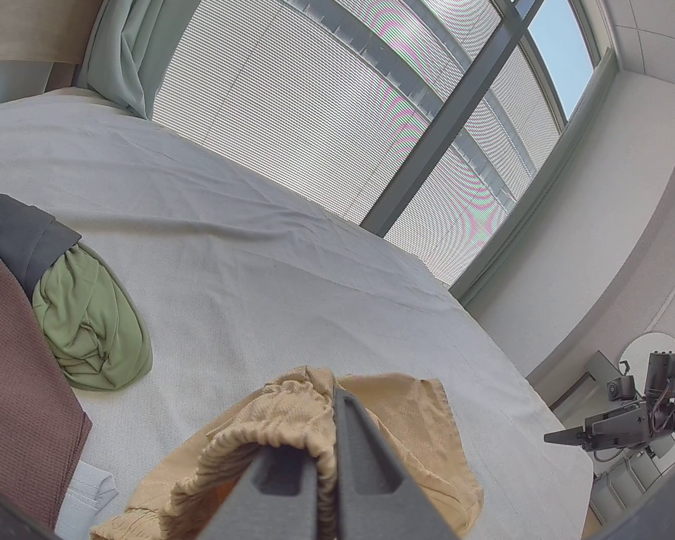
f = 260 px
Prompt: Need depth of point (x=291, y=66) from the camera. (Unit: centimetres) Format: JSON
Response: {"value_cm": 90.3}

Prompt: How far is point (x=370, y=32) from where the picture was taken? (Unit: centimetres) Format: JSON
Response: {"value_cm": 92.6}

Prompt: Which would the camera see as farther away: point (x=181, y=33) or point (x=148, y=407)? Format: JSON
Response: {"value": "point (x=181, y=33)"}

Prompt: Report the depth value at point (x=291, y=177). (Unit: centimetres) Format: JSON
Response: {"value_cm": 121.5}

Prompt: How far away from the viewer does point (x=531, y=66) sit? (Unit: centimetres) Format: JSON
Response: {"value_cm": 126.1}

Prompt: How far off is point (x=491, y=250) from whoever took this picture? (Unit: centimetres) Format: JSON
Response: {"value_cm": 183.1}

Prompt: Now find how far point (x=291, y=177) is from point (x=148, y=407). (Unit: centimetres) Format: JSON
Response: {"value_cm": 118.4}

